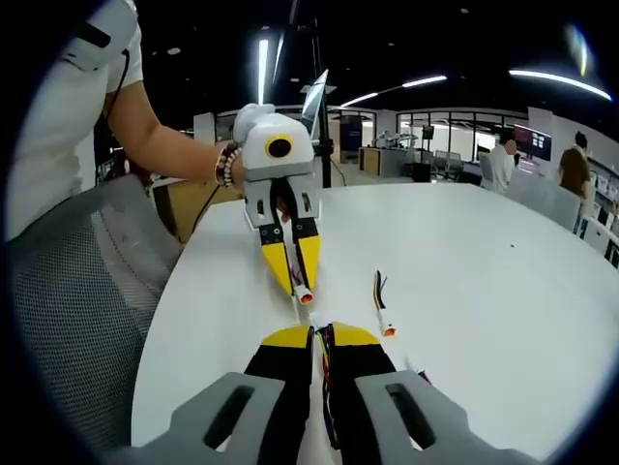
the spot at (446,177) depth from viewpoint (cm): 405.1
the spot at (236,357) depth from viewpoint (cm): 14.1
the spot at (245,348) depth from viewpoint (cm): 15.2
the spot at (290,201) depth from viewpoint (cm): 22.2
